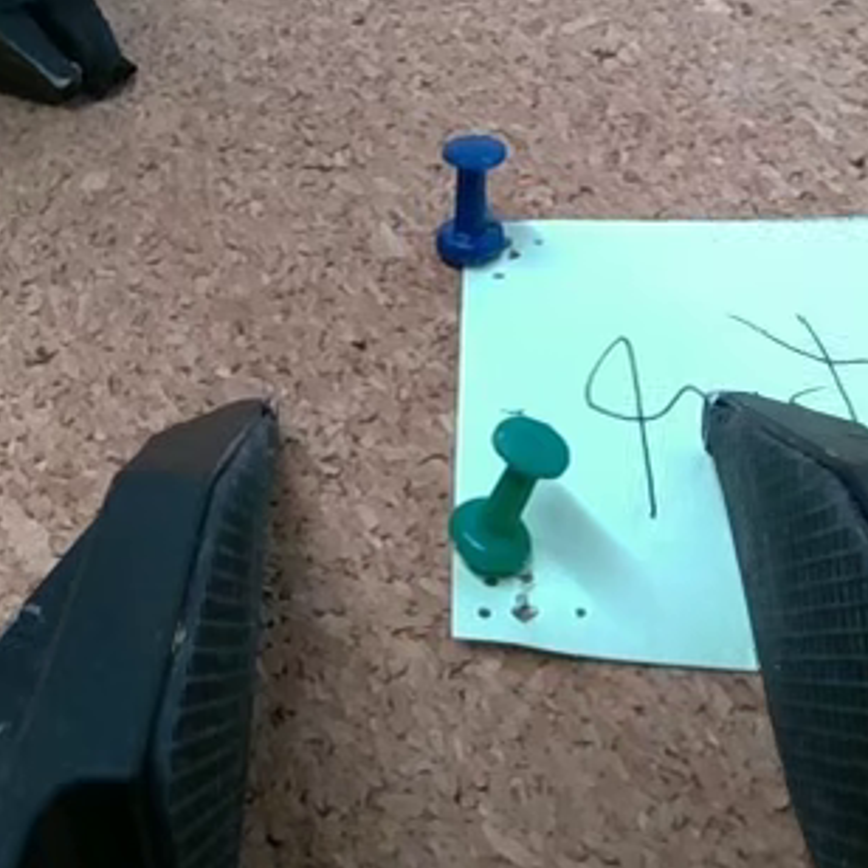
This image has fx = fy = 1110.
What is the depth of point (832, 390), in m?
0.109
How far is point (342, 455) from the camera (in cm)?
10.6
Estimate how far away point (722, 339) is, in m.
0.114
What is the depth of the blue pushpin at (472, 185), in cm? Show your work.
Physical span: about 1.4 cm
Edge pixels: (472, 133), (472, 266)
Span in the image = 266 - 133 = 133 px
Depth = focal length * physical span / span in the image = 1110 * 1.4 / 133 = 11.7 cm
